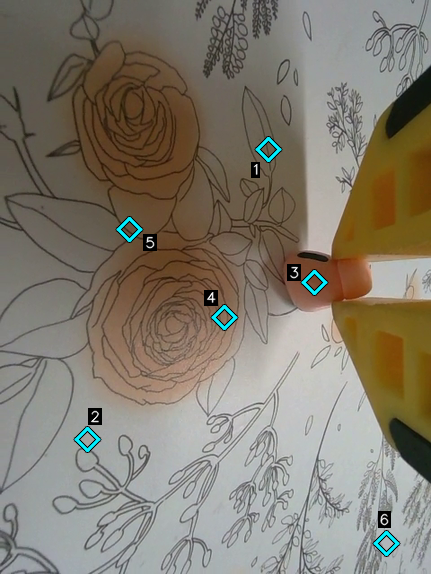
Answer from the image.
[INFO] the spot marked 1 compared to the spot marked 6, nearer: spot marked 1
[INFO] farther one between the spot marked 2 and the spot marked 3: spot marked 3
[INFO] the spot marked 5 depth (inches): 2.7
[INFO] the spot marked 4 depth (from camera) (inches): 3.5
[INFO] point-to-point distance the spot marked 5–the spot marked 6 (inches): 8.3
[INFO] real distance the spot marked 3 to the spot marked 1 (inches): 1.4
